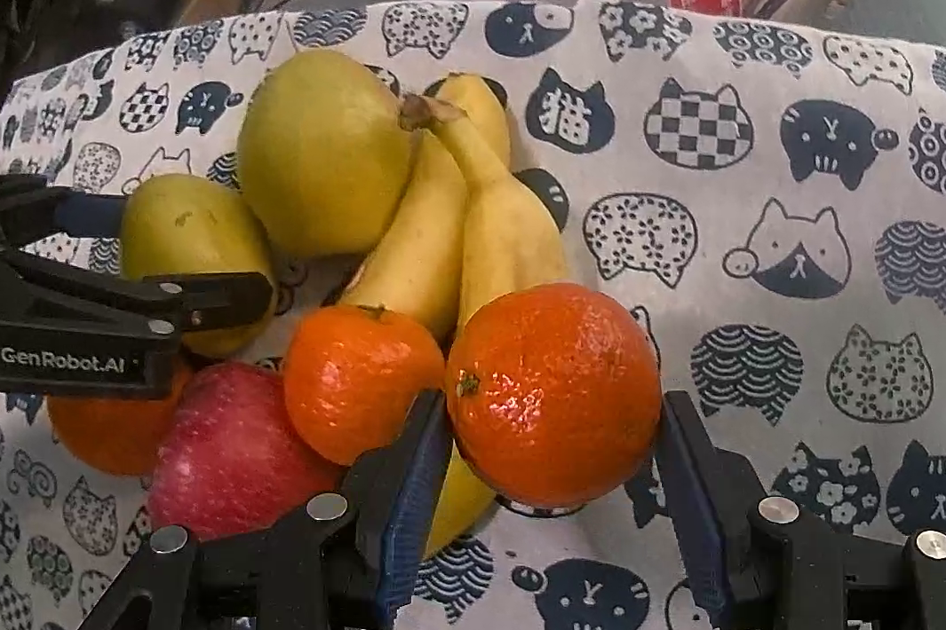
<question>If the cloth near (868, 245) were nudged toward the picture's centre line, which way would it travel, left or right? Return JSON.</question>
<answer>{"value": "left"}</answer>
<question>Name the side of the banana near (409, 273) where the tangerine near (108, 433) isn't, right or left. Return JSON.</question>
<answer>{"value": "right"}</answer>
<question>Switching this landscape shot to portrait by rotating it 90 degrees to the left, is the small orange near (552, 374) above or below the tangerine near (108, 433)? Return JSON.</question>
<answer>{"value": "above"}</answer>
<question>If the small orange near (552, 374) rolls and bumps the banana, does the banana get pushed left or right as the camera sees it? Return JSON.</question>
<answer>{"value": "left"}</answer>
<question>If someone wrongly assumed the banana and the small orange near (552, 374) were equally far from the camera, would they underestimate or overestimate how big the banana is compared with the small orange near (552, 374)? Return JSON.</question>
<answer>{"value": "underestimate"}</answer>
